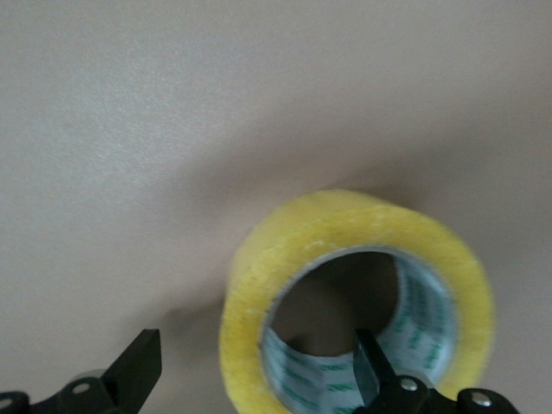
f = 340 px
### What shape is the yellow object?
It is a round ring with a hole through the middle.

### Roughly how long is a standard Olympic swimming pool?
About 50 metres

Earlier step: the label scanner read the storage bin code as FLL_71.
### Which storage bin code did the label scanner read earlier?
The label scanner read the storage bin code as FLL_71.

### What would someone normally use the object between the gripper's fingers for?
It is normally used for sealing boxes and sticking things together.

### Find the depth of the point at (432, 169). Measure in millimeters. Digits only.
165

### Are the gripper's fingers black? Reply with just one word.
Yes

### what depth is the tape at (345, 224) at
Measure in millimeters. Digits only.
115

